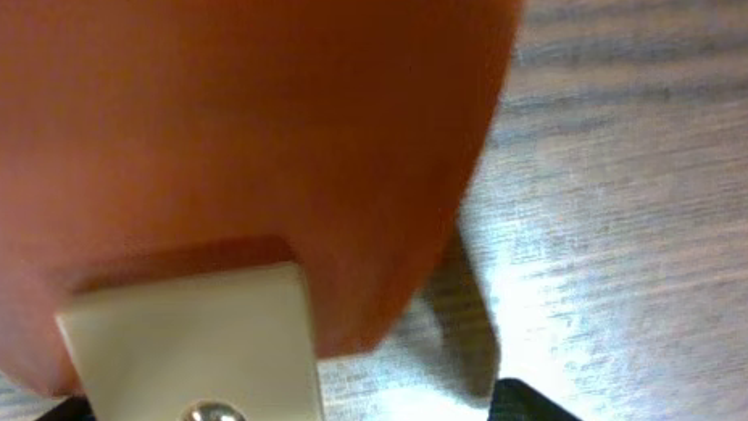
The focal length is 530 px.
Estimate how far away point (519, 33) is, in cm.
7.4
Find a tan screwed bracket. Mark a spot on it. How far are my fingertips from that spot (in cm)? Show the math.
Where the fingertips would meet: at (298, 405), depth ≈ 9.5 cm
Tan screwed bracket: at (192, 344), depth ≈ 7.2 cm
Forward = object depth - fingertip depth = 7.2 - 9.5 = -2.3 cm
Right of the fingertips ≈ -1.5 cm
Down from the fingertips ≈ -1.7 cm
Distance = √(forward² + right² + down²) = √((-2.3)² + (-1.5)² + (-1.7)²) = 3.2 cm
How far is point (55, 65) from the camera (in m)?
0.07
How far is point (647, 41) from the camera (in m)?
0.07
